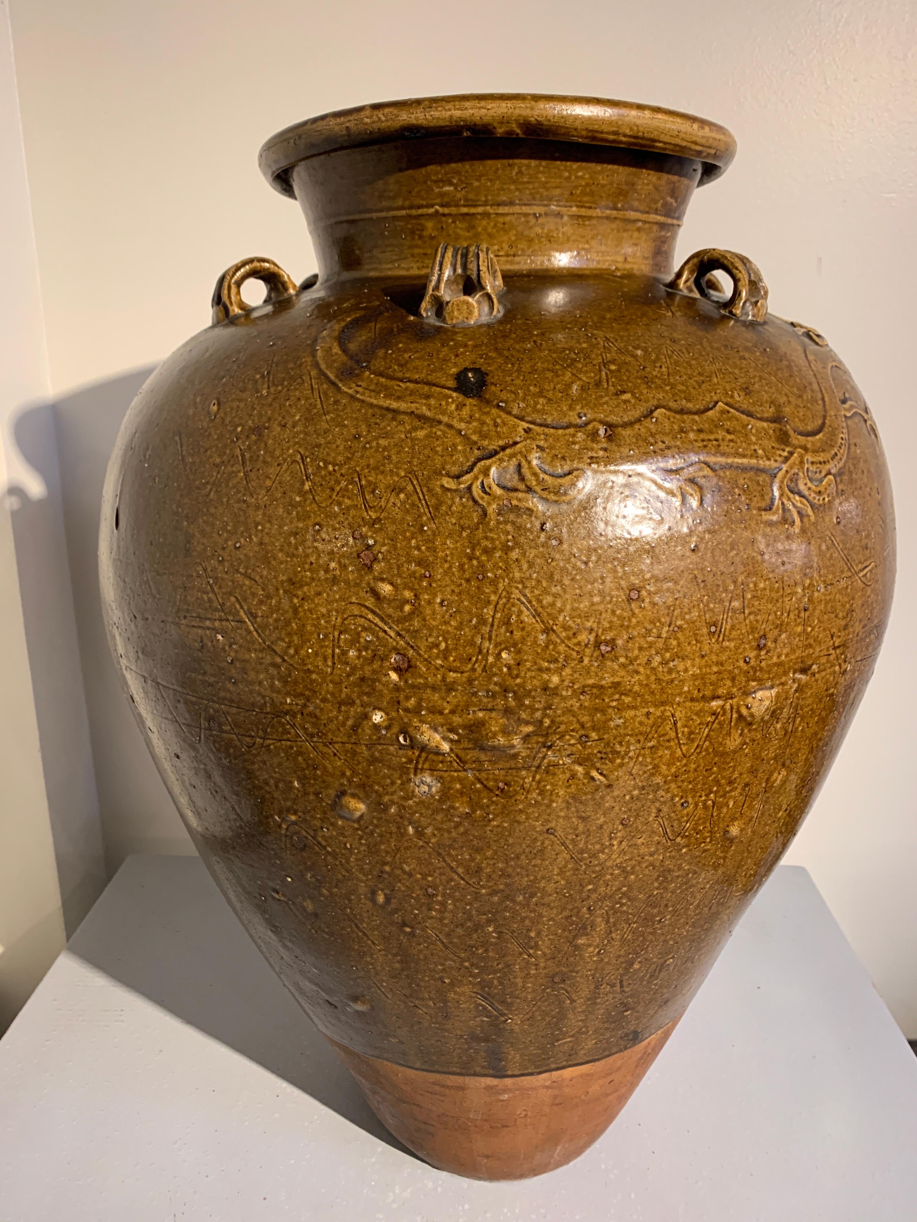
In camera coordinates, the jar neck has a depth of 79.5 cm.
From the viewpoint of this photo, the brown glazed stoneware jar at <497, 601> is 70.6 cm away.
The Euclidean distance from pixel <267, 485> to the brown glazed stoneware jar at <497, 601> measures 13.7 cm.
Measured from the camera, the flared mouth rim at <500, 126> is 75.7 cm away.
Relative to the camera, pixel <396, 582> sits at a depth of 71.2 cm.
